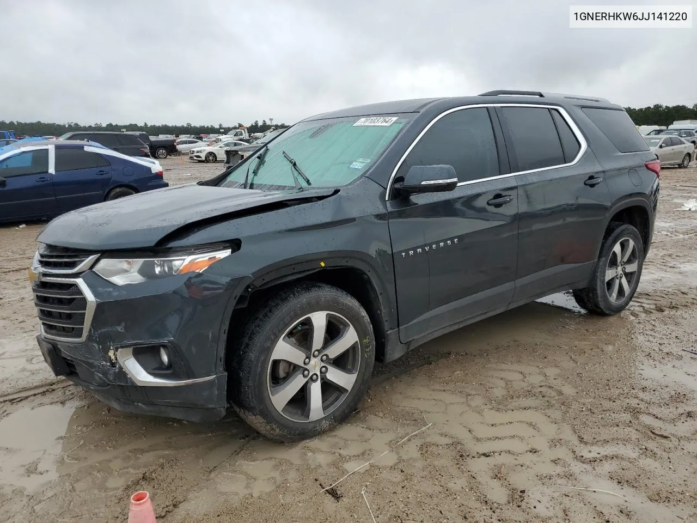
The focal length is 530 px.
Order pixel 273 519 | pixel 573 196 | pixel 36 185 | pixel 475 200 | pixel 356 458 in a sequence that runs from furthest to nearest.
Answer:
pixel 36 185, pixel 573 196, pixel 475 200, pixel 356 458, pixel 273 519

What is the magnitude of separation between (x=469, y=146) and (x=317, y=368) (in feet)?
5.82

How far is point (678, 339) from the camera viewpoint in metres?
4.28

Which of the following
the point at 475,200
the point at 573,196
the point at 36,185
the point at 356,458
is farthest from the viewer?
the point at 36,185

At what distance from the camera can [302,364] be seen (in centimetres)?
273

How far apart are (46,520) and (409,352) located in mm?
2542

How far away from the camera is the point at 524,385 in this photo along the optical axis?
3.49 metres

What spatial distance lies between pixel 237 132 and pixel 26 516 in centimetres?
5084

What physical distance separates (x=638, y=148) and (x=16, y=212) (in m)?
9.93

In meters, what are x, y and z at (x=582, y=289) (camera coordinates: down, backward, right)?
(0.25, -4.62, 2.05)

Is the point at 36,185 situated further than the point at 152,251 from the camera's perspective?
Yes

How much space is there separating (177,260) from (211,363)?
0.51 metres

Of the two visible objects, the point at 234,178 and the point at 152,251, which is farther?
the point at 234,178

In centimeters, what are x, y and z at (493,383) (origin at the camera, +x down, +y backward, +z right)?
(82, -353, 97)

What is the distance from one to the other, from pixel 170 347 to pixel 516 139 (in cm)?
272

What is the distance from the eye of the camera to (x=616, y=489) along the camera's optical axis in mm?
2449

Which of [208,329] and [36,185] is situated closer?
[208,329]

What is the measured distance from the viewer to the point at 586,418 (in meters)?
3.06

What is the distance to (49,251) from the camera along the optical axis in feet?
8.82

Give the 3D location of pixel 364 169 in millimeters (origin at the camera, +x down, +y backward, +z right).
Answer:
(-533, -3066, 90)

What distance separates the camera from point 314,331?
2.73 metres

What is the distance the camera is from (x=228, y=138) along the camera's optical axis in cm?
4256

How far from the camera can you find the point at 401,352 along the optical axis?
3.18 metres
